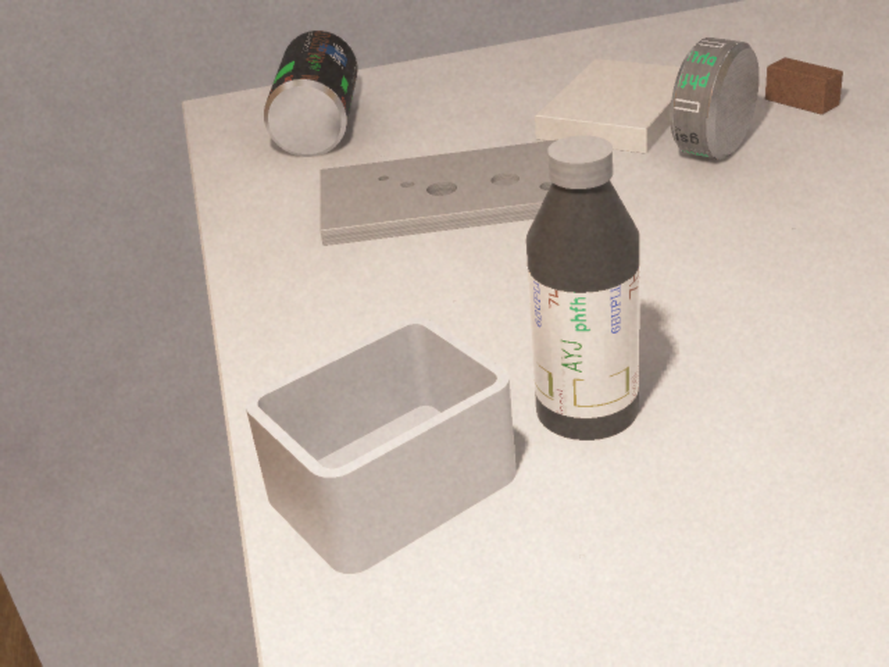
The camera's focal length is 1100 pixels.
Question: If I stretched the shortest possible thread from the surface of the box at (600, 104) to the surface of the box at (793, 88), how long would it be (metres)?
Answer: 0.057

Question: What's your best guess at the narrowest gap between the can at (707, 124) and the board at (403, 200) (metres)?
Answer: 0.074

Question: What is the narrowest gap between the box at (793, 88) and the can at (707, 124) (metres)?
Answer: 0.060

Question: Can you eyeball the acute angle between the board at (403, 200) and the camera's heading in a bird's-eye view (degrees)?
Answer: 88

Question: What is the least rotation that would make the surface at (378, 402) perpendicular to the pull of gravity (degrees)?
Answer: 90

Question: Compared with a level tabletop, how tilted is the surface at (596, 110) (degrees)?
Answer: 0

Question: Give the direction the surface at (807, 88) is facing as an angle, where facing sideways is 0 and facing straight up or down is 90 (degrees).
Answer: 0

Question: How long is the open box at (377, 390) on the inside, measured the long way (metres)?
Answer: 0.098

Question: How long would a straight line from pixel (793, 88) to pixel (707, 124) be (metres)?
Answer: 0.145

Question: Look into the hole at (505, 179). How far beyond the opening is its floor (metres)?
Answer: 0.005

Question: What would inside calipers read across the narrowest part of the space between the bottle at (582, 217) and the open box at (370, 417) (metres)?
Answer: 0.031

